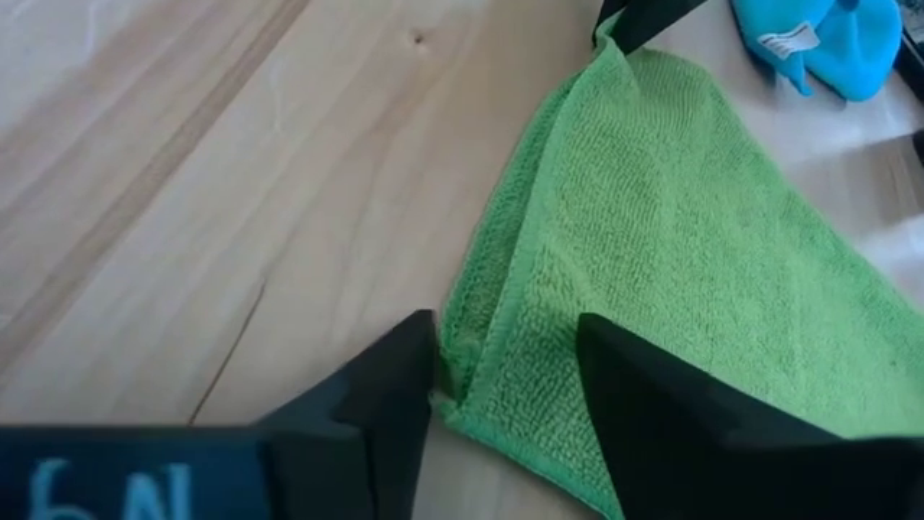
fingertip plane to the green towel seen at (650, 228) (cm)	5.5
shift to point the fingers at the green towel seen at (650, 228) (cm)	right by 5.3; up by 1.0
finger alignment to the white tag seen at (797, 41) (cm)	right by 17.2; up by 7.8
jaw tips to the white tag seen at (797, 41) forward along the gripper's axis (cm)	18.0
